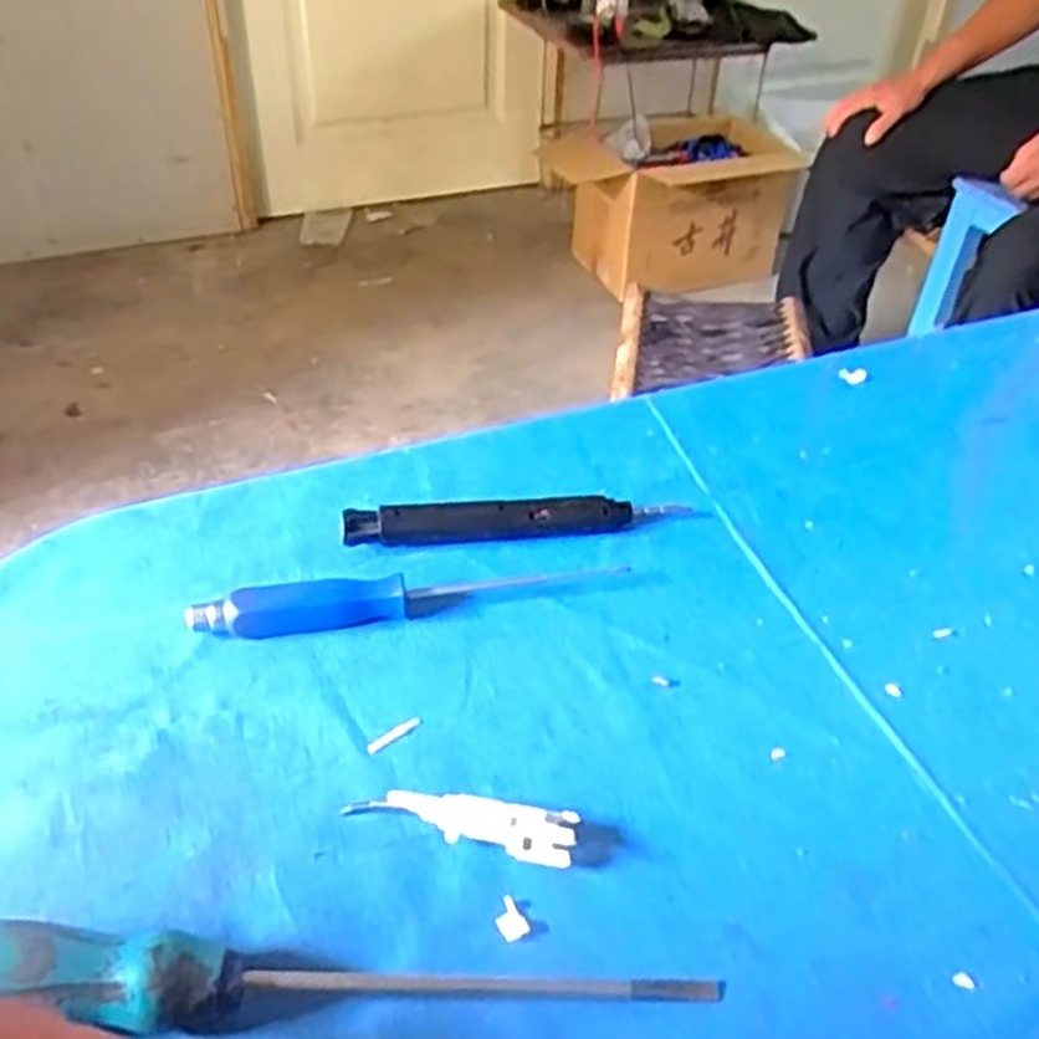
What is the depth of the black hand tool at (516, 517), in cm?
48.1
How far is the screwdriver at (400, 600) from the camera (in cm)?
43.8
